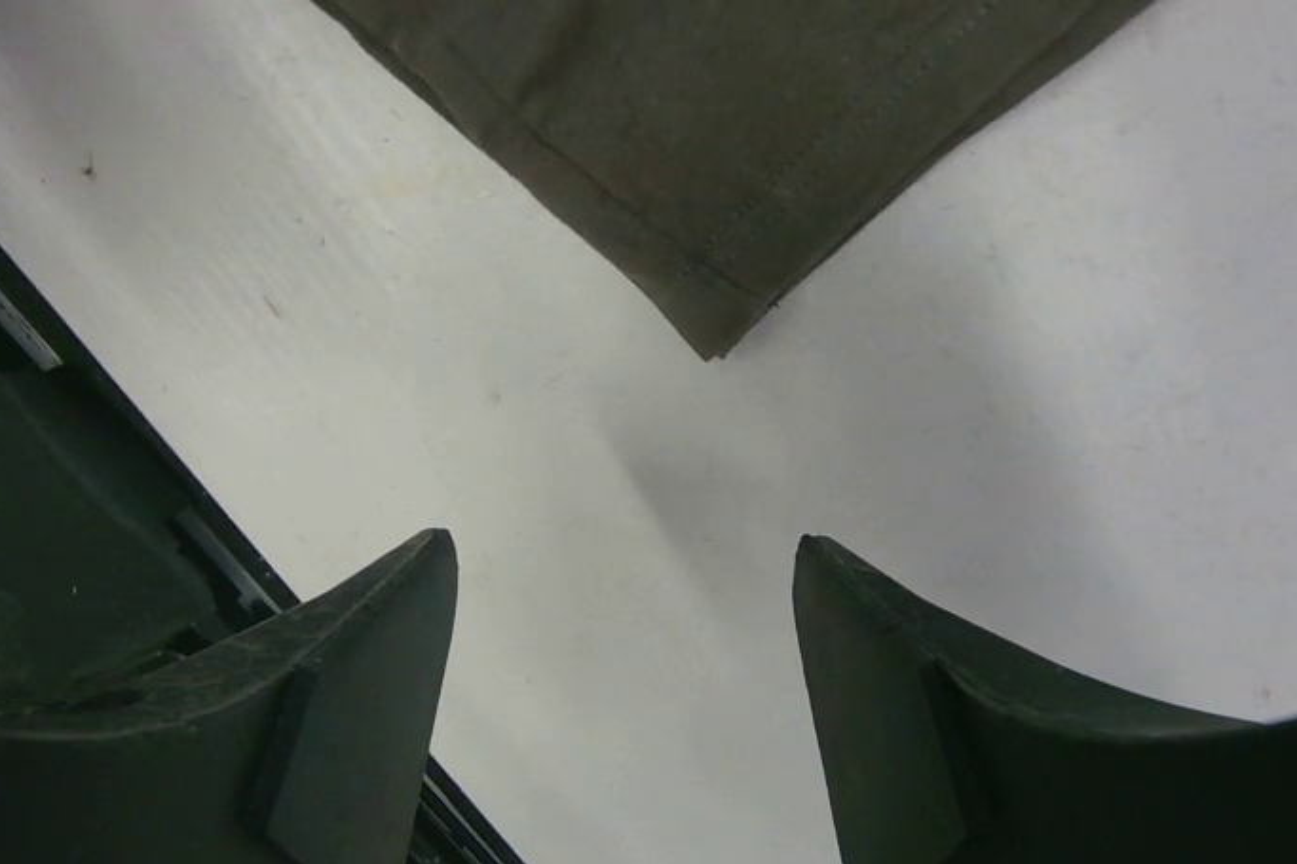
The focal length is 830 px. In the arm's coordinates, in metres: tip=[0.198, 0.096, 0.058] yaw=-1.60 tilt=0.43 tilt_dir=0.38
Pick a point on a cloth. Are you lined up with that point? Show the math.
Cloth: at (713, 128)
Spot straight below the gripper: (663, 431)
Gap right in the image ~ 0.009 m
Gap up in the image ~ 0.067 m
Image right, in the arm's axes = (cos(yaw), sin(yaw)) = (cos(-1.60), sin(-1.60)) = (-0.029, -1.000)
Image up, in the arm's axes = (-sin(yaw), cos(yaw)) = (1.000, -0.029)
Move = gap right * image right + gap up * image up = 0.009 * (-0.029, -1.000) + 0.067 * (1.000, -0.029) = (0.067, -0.011) m
New position = tip + move = (0.198, 0.096) + (0.067, -0.011) = (0.265, 0.085) m
Length of the move = sqrt(0.067**2 + (-0.011)**2) = 0.068 m
Lined up (within 0.02 m)? 0.068 >= 0.02, so no
